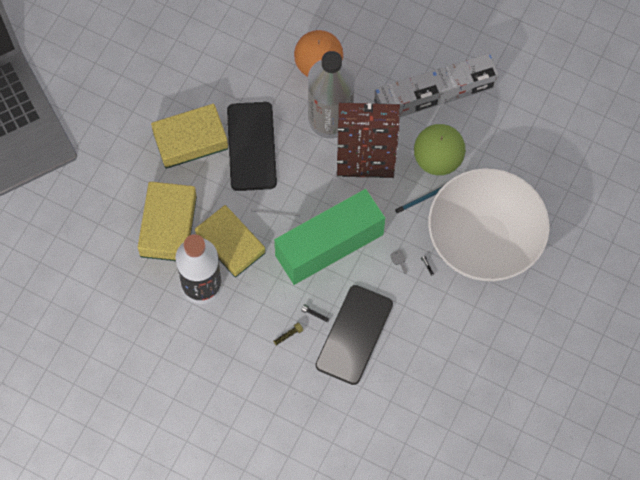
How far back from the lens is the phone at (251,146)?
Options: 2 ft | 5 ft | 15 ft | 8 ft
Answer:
8 ft
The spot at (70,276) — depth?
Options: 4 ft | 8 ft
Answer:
8 ft
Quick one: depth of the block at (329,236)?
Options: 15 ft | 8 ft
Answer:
8 ft
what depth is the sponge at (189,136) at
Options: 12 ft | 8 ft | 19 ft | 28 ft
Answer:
8 ft
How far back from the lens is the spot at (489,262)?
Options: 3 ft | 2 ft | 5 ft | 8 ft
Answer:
8 ft
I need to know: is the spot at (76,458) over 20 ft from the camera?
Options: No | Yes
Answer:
No
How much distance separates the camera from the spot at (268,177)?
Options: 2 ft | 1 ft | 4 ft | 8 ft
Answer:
8 ft
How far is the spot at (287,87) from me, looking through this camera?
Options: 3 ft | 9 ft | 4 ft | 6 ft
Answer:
9 ft
